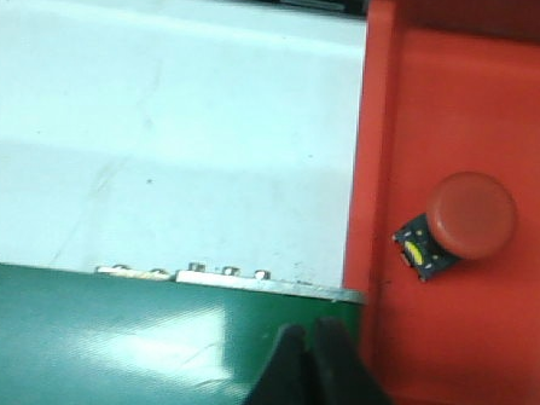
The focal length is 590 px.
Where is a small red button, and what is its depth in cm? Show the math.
Position in the image: (472, 209)
Edges: (440, 183), (502, 245)
Apparent span = sqrt((502 - 440)**2 + (245 - 183)**2) = 88 px
Physical span ~ 3.6 cm
Depth = focal length * physical span / apparent span = 590 * 3.6 / 88 = 24.1 cm
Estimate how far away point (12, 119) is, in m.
0.329
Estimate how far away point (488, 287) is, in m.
0.317
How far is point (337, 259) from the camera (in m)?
0.317
